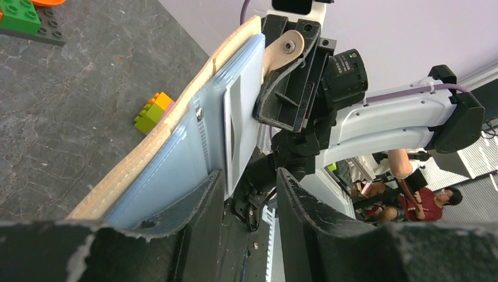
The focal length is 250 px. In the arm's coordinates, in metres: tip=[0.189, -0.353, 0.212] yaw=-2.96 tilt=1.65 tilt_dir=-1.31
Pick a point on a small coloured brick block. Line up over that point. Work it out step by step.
Small coloured brick block: pixel (147, 118)
Spot straight below the gripper: (99, 263)
Offset right in the image ≈ -0.022 m, ignoring height (the point only appears right of the landing spot because of the viewpoint)
Offset up in the image ≈ 0.179 m
Image right, in the arm's axes = (cos(yaw), sin(yaw)) = (cos(-2.96), sin(-2.96)) = (-0.984, -0.181)
Image up, in the arm's axes = (-sin(yaw), cos(yaw)) = (0.181, -0.984)
Move = offset right × image right + offset up × image up = -0.022 × (-0.984, -0.181) + 0.179 × (0.181, -0.984) = (0.054, -0.172) m
Goal = tip + move = (0.189, -0.353) + (0.054, -0.172) = (0.243, -0.525) m
Distance to move = √(0.054² + (-0.172)²) = 0.180 m
Lined up already (within 0.02 m)? 0.180 ≥ 0.02, so no
